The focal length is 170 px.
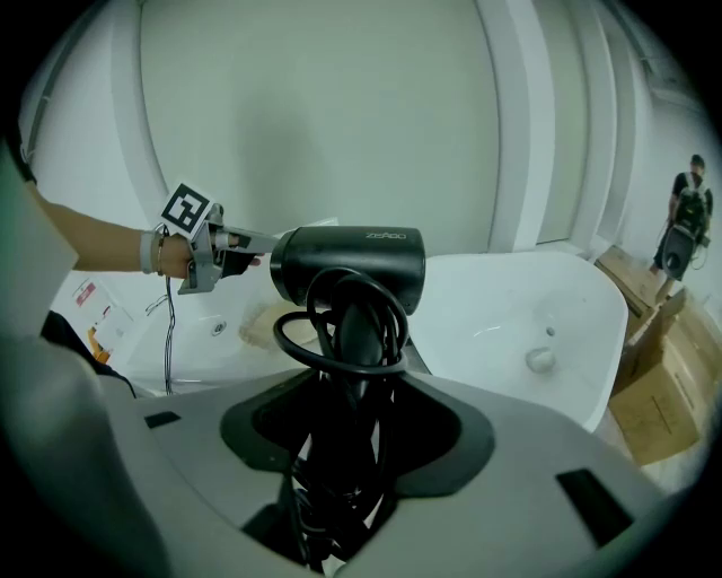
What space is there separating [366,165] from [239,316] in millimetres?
745

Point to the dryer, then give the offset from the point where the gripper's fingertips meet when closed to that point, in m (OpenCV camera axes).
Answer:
[350,266], offset (-0.001, -0.068, 0.013)

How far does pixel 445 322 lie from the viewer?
0.579m

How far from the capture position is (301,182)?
581 millimetres

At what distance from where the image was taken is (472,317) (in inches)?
24.25

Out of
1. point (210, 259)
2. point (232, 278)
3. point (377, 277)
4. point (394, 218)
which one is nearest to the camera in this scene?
point (377, 277)

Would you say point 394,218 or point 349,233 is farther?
point 394,218

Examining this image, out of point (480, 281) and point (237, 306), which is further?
point (480, 281)

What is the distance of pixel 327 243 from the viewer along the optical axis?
0.123m

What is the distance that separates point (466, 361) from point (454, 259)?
40.2 centimetres

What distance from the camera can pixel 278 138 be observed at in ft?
1.529

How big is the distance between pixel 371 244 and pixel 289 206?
662 mm

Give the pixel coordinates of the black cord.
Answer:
(281, 338)

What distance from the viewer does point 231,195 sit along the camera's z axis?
555 mm

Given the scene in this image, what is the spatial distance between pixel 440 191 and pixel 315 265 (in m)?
0.787

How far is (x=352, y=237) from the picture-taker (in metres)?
0.124

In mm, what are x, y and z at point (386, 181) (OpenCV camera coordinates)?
(103, -431, 622)

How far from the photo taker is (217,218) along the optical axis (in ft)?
0.651

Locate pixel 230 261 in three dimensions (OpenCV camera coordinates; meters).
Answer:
(-0.224, -0.045, 0.250)
